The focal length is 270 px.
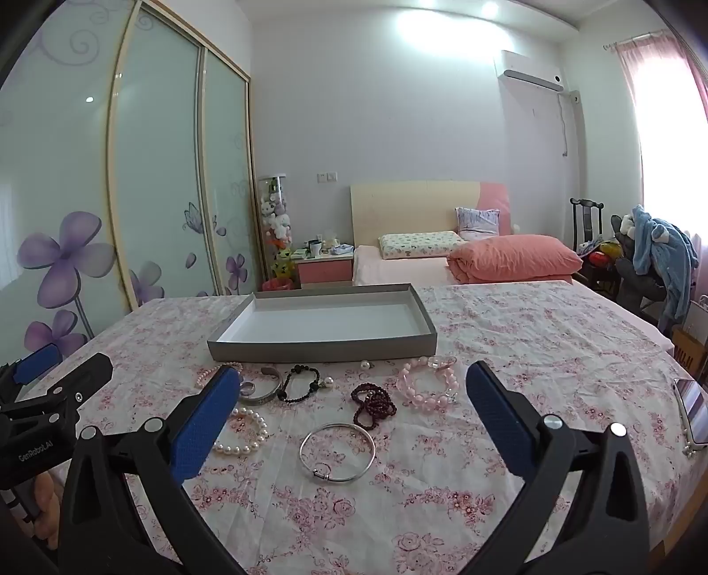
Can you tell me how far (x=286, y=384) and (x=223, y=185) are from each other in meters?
1.901

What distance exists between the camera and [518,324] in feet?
1.302

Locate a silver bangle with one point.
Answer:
[337,451]

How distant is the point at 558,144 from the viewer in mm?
2023

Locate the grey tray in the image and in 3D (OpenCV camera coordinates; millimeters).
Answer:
(323, 350), at (-39, 81, 347)

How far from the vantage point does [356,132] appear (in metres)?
2.143

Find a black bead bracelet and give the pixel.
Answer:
(300, 384)

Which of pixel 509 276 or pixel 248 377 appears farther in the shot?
pixel 509 276

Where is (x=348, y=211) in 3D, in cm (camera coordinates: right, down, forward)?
(-3.9, -67.3, 237.5)

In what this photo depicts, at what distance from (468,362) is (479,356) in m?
0.020

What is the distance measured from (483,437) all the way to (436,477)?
6.4cm

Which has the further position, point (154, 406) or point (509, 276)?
point (509, 276)

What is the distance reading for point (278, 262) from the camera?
2.295m

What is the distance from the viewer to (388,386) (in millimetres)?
302

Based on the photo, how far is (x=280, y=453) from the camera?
21.5 centimetres

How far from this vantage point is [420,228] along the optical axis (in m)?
2.313

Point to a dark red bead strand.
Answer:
(372,404)

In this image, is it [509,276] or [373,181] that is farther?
[373,181]

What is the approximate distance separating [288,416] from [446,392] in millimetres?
176

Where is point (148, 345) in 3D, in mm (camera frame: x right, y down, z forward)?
(-391, 111, 406)

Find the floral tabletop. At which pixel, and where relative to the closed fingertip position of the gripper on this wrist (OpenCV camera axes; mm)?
(531, 354), offset (248, 58, 186)

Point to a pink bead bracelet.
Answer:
[427,388]

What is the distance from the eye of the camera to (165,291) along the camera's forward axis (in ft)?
3.822
